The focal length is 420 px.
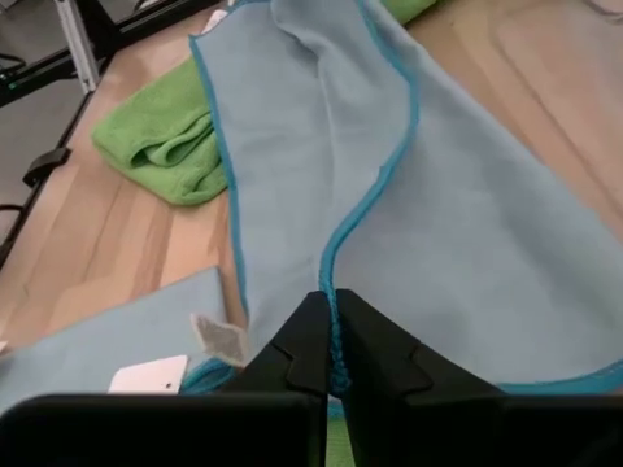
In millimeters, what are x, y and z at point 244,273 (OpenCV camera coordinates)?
(-39, 23, 243)

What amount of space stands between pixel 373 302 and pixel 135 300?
150mm

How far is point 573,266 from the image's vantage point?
0.572 ft

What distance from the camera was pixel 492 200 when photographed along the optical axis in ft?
0.684

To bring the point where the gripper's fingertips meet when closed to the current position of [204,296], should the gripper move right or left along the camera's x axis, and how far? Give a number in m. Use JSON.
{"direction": "left", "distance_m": 0.065}

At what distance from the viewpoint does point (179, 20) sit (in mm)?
596

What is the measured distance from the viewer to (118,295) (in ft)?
0.900

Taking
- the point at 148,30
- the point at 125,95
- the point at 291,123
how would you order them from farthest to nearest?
the point at 148,30
the point at 125,95
the point at 291,123

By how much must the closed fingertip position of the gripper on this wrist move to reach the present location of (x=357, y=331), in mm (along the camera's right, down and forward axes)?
(4, -1, -30)

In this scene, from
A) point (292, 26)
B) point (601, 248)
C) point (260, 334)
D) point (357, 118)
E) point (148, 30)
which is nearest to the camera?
point (601, 248)

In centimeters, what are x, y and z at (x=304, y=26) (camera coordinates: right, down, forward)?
(-0.6, -16.8, 34.0)

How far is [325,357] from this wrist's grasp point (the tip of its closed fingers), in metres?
0.040

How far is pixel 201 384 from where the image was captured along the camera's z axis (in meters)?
0.199

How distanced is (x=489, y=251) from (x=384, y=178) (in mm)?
71

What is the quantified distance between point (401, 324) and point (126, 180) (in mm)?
286

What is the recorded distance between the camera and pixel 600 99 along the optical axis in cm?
23.3

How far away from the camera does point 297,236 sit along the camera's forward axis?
245 mm

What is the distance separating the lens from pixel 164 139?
1.148ft

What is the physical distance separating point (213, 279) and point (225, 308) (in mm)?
21

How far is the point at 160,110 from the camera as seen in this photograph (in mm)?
376

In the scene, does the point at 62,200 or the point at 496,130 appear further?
the point at 62,200

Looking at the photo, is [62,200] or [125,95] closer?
[62,200]

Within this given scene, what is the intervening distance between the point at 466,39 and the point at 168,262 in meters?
0.268

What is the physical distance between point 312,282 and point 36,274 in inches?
9.75

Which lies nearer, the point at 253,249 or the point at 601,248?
the point at 601,248

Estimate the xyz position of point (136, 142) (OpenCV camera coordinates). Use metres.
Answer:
(-0.150, -0.078, 0.350)

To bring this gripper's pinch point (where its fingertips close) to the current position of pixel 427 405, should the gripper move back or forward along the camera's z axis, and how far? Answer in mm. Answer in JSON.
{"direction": "back", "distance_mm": 58}
